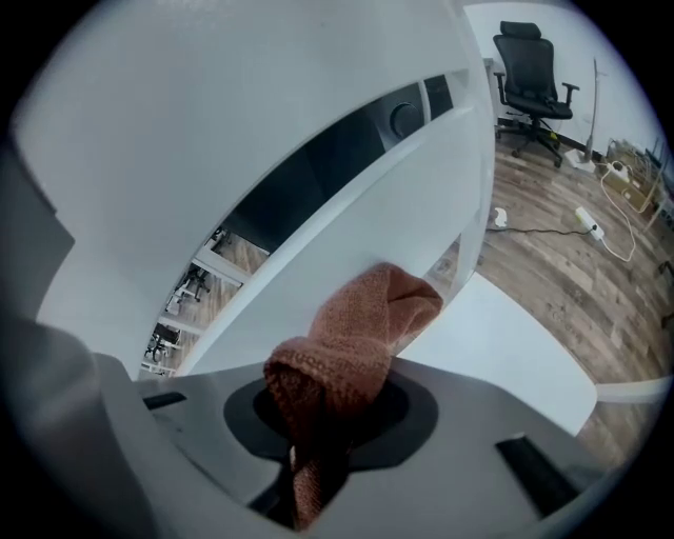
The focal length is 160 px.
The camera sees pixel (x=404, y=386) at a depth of 5.8 cm.
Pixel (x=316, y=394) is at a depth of 6.6 cm.
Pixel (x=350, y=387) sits 6.1 cm from the camera.
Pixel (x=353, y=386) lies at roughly 6.2 cm from the camera.
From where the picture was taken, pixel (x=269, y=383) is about 6.0 cm away.
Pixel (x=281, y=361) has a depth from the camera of 6.6 cm.
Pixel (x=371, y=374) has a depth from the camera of 6.6 cm.
